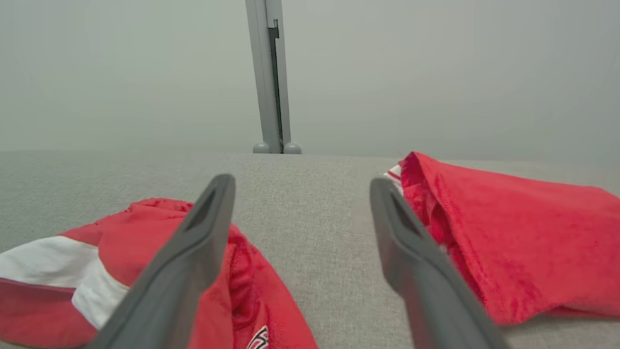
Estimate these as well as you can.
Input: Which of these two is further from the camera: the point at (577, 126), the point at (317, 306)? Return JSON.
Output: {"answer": "point at (577, 126)"}
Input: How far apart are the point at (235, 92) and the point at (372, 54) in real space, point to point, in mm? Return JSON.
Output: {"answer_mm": 296}
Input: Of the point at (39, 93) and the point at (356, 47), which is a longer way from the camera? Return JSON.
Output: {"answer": "point at (39, 93)"}
